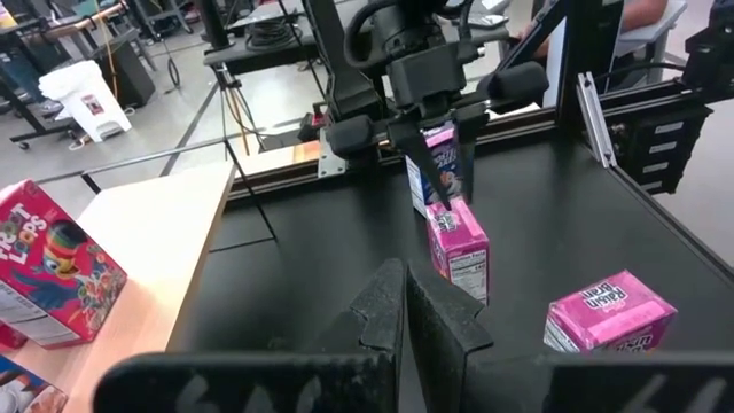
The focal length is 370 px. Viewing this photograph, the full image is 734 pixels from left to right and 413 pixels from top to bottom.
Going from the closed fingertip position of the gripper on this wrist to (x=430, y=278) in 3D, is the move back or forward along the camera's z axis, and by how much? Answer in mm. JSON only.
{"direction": "back", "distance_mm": 21}

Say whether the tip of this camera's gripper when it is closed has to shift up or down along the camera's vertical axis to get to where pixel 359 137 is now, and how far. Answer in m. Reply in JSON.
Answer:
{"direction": "up", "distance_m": 0.084}

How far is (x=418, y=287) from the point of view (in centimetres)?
8.6

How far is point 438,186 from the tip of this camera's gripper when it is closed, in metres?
0.231

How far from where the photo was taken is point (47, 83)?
9.543 ft

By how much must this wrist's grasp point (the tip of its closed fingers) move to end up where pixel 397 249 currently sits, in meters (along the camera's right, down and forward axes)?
(0.027, 0.036, 0.404)

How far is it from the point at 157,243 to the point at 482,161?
1.602 ft

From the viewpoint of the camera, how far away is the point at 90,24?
11.483 feet

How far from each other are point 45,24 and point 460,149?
450.3 centimetres

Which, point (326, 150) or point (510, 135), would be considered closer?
point (510, 135)

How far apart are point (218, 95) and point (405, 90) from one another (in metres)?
3.661

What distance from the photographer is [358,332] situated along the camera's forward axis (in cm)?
6.3

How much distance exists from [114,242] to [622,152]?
80.0 cm

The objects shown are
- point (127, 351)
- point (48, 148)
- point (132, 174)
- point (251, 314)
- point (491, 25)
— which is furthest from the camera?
point (48, 148)

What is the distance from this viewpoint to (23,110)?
3267mm

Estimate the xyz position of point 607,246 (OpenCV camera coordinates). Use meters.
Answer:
(0.288, 0.044, 0.448)

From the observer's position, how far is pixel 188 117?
3.235 m

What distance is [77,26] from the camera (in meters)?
3.393

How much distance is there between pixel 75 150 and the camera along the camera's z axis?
315.8 centimetres

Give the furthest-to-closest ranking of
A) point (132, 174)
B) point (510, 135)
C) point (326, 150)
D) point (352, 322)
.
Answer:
point (132, 174) → point (326, 150) → point (510, 135) → point (352, 322)

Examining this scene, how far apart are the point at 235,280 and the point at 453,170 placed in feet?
1.129

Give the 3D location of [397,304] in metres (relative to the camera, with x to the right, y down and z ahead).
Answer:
(0.005, 0.019, 0.074)

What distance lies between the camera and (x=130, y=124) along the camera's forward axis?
3.367m

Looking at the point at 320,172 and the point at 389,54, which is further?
the point at 320,172

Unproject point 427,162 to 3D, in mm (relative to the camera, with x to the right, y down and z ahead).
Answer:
(49, -41, 324)

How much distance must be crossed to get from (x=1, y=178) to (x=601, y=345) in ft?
13.680

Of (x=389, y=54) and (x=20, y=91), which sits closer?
(x=389, y=54)
